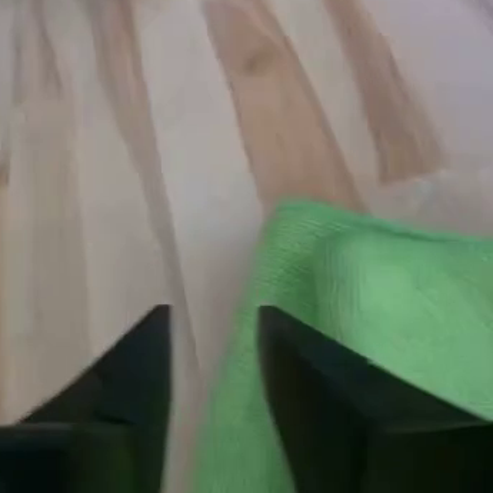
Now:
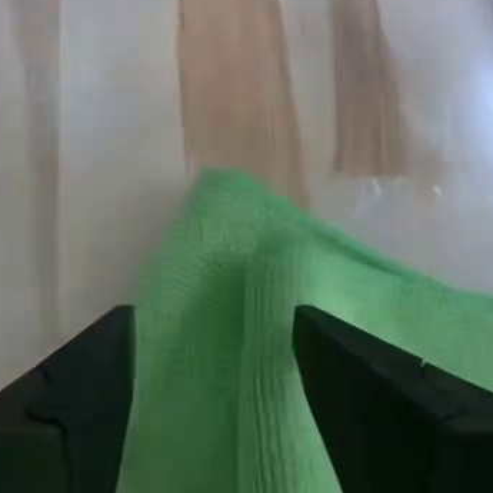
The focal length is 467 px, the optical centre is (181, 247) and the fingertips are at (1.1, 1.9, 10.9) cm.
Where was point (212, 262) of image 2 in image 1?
[288, 267]
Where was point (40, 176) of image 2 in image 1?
[162, 242]
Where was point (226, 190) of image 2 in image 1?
[292, 216]
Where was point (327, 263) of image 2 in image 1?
[380, 246]
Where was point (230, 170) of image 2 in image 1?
[295, 202]
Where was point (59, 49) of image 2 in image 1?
[160, 158]
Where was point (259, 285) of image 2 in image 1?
[323, 274]
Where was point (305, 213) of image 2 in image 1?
[362, 216]
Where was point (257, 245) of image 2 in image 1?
[319, 247]
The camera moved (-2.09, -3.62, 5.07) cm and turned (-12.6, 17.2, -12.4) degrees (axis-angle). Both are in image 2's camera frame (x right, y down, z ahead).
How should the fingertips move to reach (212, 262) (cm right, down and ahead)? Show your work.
Match in image 1: (288, 267)
Lens distortion: small
Corrected for the turn = (288, 267) rotated by (12.6, -17.2, 12.4) degrees = (151, 171)
Parallax in y = 171 - 262 = -91 px
Pixels from centre = 171 - 247 = -76 px
Depth = (focal length × move down - pixels from centre × move ahead) / parallax = (467 × (-3.62) - (-76) × 5.07) / (-91) = (-1690.54 - (-385.32)) / (-91) = -1305.22 / (-91) = 14.3 cm
Right of the camera = (x - centre x) × depth / focal length = (212 - 181) × 14.3 / 467 = 0.9 cm
Down from the camera = (y - centre y) × depth / focal length = (262 - 247) × 14.3 / 467 = 0.5 cm
From the fingertips = (right, down, depth) - fingertips = (0.9, 0.5, 14.3) - (1.1, 1.9, 10.9) = (-0.2, -1.4, 3.4) cm
Between the fingers? no
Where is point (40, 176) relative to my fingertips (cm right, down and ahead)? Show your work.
Match in image 1: (162, 242)
Lens distortion: small
Corrected for the turn = (162, 242) rotated by (12.6, -17.2, 12.4) degrees = (27, 113)
Parallax in y = 113 - 176 = -63 px
Pixels from centre = 113 - 247 = -134 px
Depth = (focal length × move down - pixels from centre × move ahead) / parallax = (467 × (-3.62) - (-134) × 5.07) / (-63) = (-1690.54 - (-679.38)) / (-63) = -1011.16 / (-63) = 16.1 cm
Right of the camera = (x - centre x) × depth / focal length = (40 - 181) × 16.1 / 467 = -4.9 cm
Down from the camera = (y - centre y) × depth / focal length = (176 - 247) × 16.1 / 467 = -2.4 cm
From the fingertips = (right, down, depth) - fingertips = (-4.9, -2.4, 16.1) - (1.1, 1.9, 10.9) = (-6.0, -4.3, 5.2) cm
Between the fingers? no
